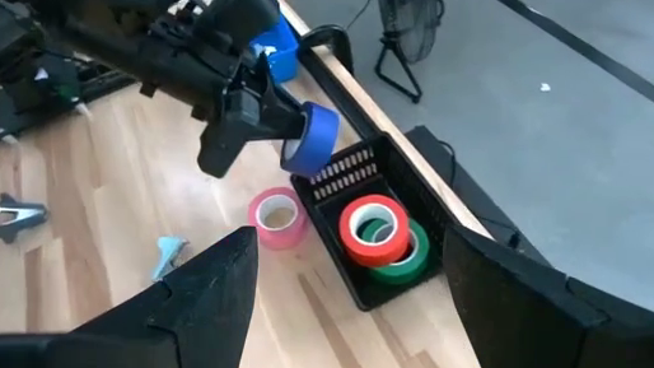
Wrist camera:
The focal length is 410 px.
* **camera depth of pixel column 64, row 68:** 23.4 inches
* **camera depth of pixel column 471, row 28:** 75.7 inches
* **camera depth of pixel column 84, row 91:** 23.4 inches
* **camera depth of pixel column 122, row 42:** 10.6 inches
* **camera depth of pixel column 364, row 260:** 14.4 inches
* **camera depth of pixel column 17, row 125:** 22.2 inches
